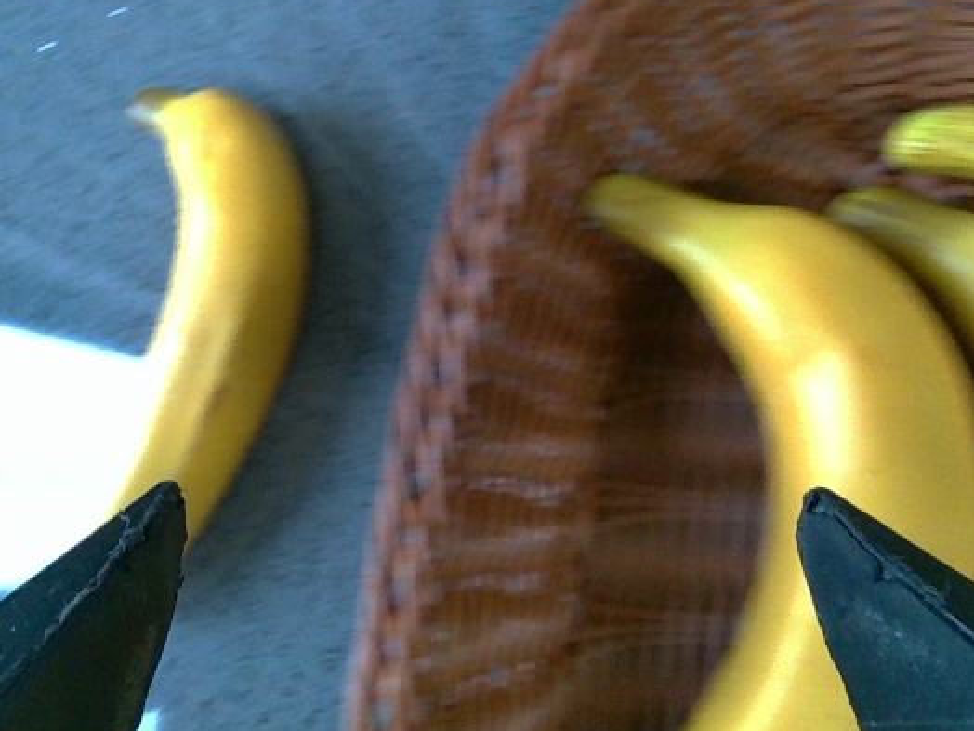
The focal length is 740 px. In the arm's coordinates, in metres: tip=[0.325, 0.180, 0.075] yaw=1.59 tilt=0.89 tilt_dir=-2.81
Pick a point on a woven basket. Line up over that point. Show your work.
Woven basket: pixel (569, 505)
Where the gripper would land: (606, 544)
Offset right in the image ≈ -0.009 m
Offset up in the image ≈ 0.010 m
Image right, in the arm's axes = (cos(yaw), sin(yaw)) = (cos(1.59), sin(1.59)) = (-0.019, 1.000)
Image up, in the arm's axes = (-sin(yaw), cos(yaw)) = (-1.000, -0.019)
Move = offset right × image right + offset up × image up = -0.009 × (-0.019, 1.000) + 0.010 × (-1.000, -0.019) = (-0.010, -0.009) m
New position = tip + move = (0.325, 0.180) + (-0.010, -0.009) = (0.315, 0.171) m
Length of the move = √((-0.010)² + (-0.009)²) = 0.013 m
Lined up before moving (within 0.02 m)? 0.013 < 0.02, so yes
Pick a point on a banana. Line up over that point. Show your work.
Banana: pixel (887, 384)
Where the gripper would land: (606, 544)
Offset right in the image ≈ 0.065 m
Offset up in the image ≈ 0.030 m
Image right, in the arm's axes = (cos(yaw), sin(yaw)) = (cos(1.59), sin(1.59)) = (-0.019, 1.000)
Image up, in the arm's axes = (-sin(yaw), cos(yaw)) = (-1.000, -0.019)
Move = offset right × image right + offset up × image up = 0.065 × (-0.019, 1.000) + 0.030 × (-1.000, -0.019) = (-0.031, 0.064) m
New position = tip + move = (0.325, 0.180) + (-0.031, 0.064) = (0.294, 0.244) m
Length of the move = √((-0.031)² + 0.064²) = 0.071 m
Lined up before moving (within 0.02 m)? 0.071 ≥ 0.02, so no
